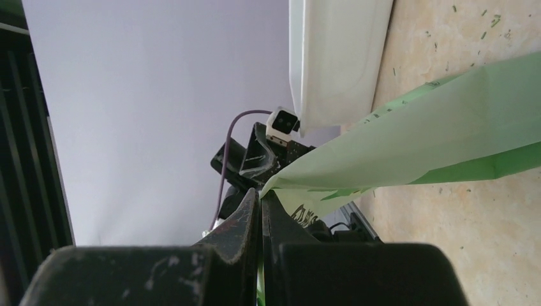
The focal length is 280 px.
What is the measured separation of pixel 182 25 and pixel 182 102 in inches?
8.92

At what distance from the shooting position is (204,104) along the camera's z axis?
0.866 m

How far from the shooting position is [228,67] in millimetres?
840

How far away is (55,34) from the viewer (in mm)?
825

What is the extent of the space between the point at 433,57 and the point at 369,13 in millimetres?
145

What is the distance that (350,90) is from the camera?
51.2 centimetres

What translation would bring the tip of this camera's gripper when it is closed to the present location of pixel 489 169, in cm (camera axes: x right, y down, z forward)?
(18.7, -0.8, 7.9)

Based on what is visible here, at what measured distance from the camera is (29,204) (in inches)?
90.93

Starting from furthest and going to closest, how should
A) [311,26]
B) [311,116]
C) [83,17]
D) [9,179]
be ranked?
[9,179]
[83,17]
[311,116]
[311,26]

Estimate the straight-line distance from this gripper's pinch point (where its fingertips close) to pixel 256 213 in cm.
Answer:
3.8

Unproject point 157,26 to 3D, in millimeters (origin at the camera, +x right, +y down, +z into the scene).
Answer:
(-336, -382, 815)

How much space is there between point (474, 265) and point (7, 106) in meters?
3.052

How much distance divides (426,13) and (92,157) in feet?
3.239

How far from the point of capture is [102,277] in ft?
0.102

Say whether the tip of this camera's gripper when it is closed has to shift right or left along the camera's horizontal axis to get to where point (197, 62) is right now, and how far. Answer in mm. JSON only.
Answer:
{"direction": "left", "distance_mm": 219}

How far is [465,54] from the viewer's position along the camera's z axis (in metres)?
0.279

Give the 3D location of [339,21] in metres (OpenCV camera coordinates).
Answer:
(0.107, -0.206, 0.426)

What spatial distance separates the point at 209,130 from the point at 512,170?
776 millimetres

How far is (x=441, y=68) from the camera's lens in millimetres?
319

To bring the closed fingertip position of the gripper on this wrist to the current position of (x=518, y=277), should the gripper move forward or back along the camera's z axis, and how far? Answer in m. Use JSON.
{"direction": "forward", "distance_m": 0.080}

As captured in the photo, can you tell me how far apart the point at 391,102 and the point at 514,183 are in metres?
0.219

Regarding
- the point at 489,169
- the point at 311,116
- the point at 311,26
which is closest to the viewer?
the point at 489,169

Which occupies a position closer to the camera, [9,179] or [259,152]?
[259,152]

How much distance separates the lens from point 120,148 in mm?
899

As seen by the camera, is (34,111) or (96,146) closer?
(96,146)

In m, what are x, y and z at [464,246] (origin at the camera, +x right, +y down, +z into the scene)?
(0.208, 0.099, 0.294)

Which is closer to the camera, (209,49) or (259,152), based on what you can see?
(259,152)
